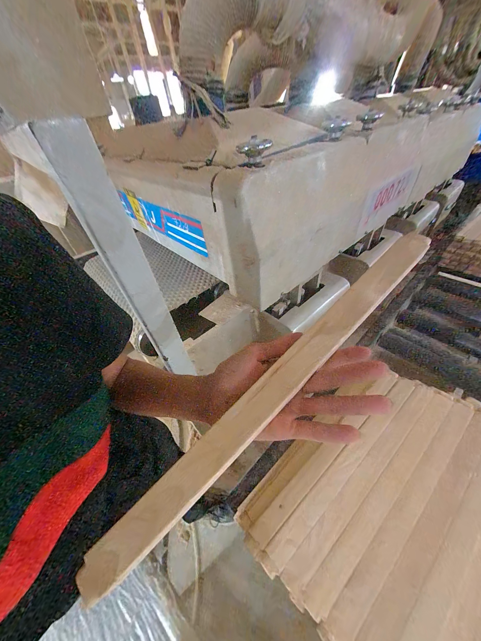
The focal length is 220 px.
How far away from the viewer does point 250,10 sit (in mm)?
661

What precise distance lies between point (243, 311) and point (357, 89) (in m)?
1.349

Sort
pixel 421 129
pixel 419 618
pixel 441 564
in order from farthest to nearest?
pixel 421 129 > pixel 441 564 > pixel 419 618

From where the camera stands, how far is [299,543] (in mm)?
312

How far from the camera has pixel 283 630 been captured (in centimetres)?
76.3

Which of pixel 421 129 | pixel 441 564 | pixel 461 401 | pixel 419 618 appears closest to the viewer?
pixel 419 618

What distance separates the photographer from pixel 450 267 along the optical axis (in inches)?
37.13

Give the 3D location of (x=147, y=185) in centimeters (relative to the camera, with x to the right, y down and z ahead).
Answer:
(-26.5, -38.4, 61.4)

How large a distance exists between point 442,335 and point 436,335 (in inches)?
0.78

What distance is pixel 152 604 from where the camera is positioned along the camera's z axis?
34.3 centimetres

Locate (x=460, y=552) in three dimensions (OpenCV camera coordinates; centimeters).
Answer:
(31.3, 32.9, 30.6)

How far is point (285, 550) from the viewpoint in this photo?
0.310m

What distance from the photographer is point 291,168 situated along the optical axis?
0.399 meters

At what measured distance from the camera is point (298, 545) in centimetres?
31.1

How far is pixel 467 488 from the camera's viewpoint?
0.343 metres

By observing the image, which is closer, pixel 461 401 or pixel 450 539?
pixel 450 539

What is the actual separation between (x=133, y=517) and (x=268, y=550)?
0.270 metres

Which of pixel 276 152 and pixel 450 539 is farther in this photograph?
pixel 276 152

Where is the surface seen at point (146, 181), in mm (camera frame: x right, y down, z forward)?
(-266, -396, 613)

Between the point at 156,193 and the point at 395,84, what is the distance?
175.4cm

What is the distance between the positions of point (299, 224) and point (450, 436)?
489 millimetres

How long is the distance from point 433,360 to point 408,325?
0.145 metres

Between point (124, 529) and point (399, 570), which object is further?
point (399, 570)
